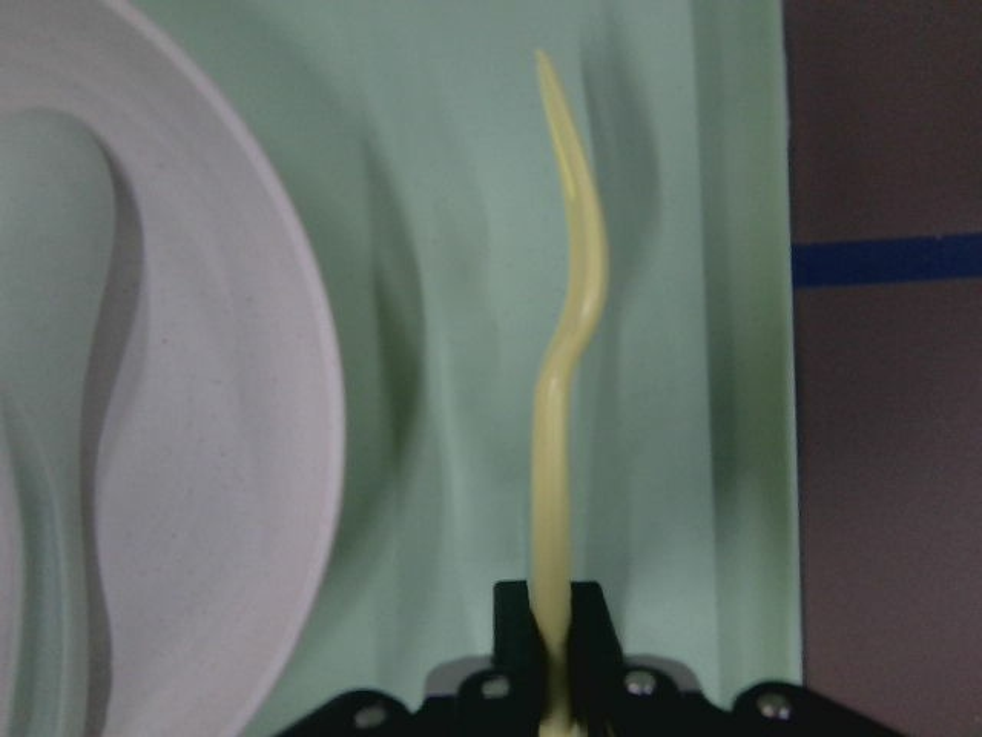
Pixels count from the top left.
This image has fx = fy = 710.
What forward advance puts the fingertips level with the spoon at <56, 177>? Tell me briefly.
0.9 cm forward.
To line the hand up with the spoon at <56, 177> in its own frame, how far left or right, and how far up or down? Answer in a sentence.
Go 11.1 cm left and 10.1 cm up.
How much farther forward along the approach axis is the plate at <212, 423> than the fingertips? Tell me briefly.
1.2 cm in the pointing direction.
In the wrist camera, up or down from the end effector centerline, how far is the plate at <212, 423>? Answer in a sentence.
I'd say 4.4 cm up.
